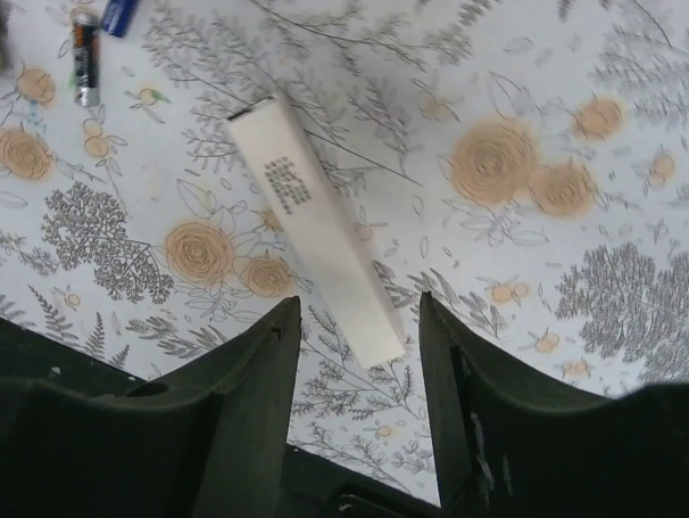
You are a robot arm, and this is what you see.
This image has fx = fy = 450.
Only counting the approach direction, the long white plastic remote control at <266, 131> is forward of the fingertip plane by 9.3 centimetres.
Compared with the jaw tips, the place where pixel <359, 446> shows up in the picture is lower.
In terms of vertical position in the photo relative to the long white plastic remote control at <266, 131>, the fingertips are further down.
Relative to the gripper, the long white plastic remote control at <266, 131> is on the left.
